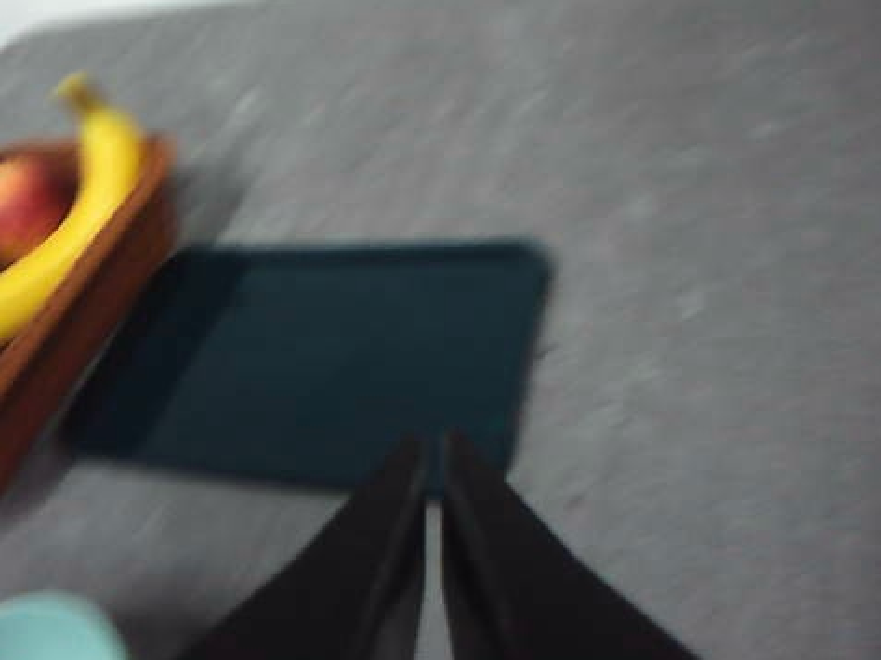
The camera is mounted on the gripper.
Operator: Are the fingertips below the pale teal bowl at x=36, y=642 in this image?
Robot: no
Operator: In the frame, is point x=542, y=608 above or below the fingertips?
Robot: below
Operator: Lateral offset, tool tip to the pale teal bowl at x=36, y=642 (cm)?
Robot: 16.4 to the left
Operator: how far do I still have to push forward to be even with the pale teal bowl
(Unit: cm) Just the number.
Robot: 16.5
